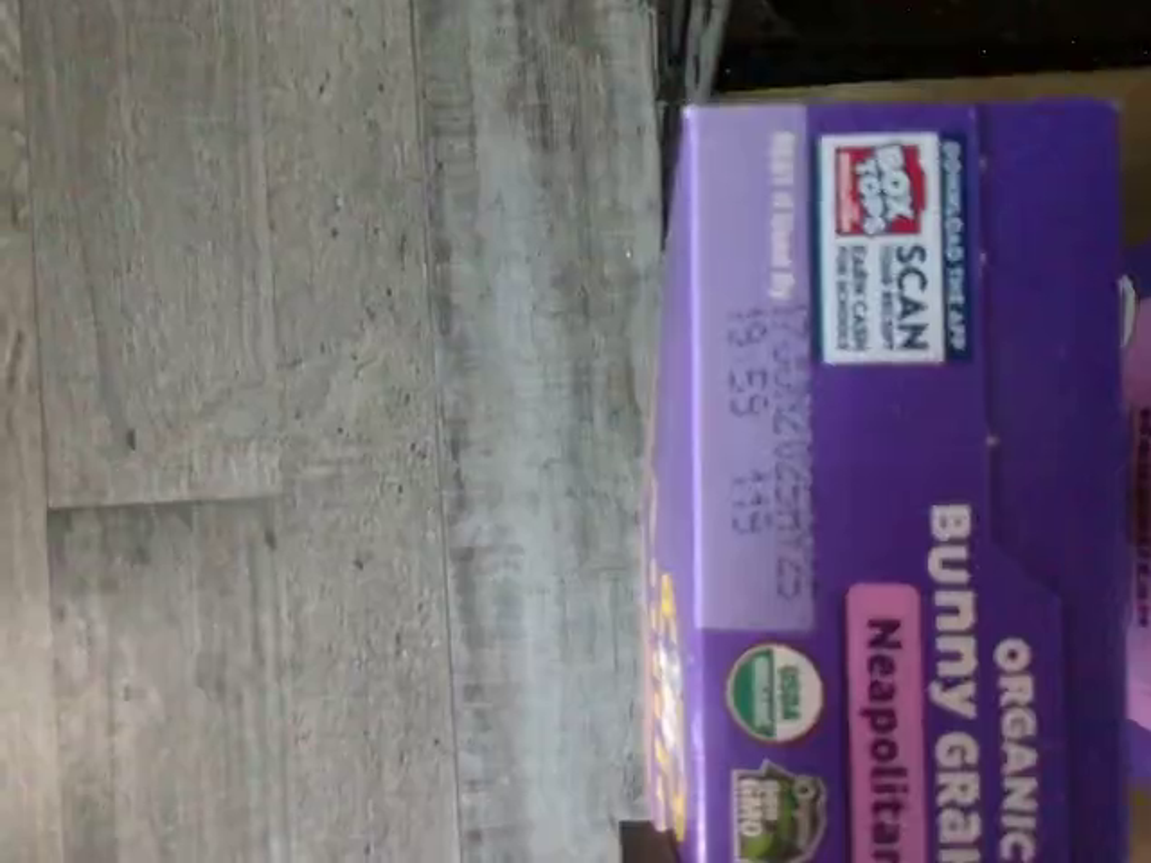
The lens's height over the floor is 0.39 m.
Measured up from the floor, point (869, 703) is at 0.27 m.
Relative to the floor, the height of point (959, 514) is 0.28 m.
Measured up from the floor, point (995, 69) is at 0.08 m.
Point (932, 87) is 0.08 m above the floor.
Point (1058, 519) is 0.28 m above the floor.
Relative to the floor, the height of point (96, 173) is 0.00 m.
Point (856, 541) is 0.28 m above the floor.
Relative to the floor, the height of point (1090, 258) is 0.27 m.
